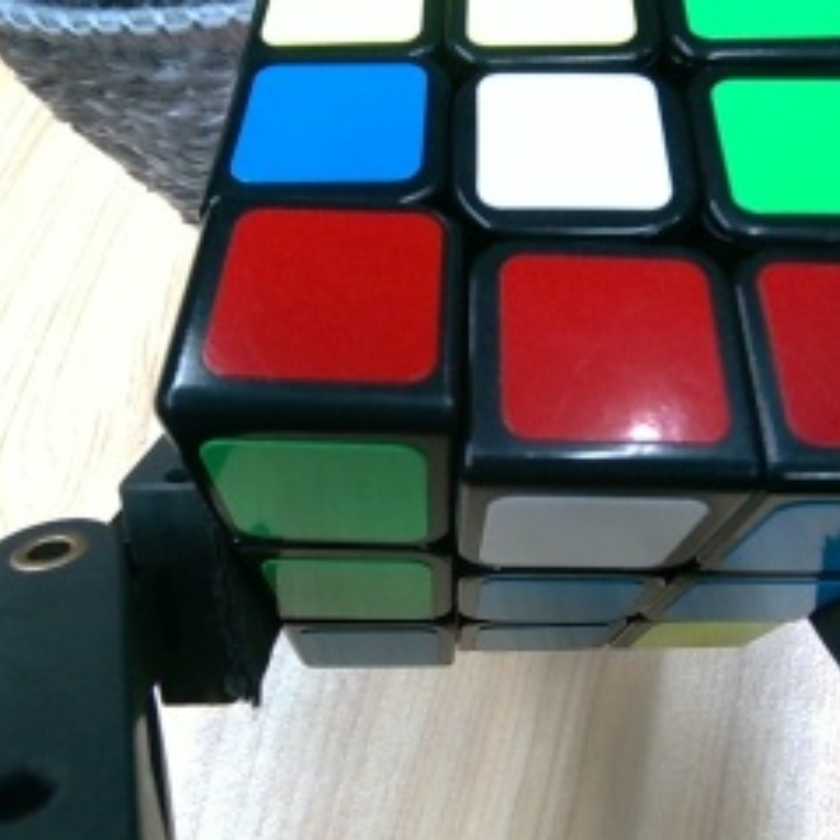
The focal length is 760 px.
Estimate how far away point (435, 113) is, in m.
0.071
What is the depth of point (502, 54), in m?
0.074
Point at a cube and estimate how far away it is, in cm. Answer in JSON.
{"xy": [610, 453], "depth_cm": 5.8}
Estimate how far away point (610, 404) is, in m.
0.059
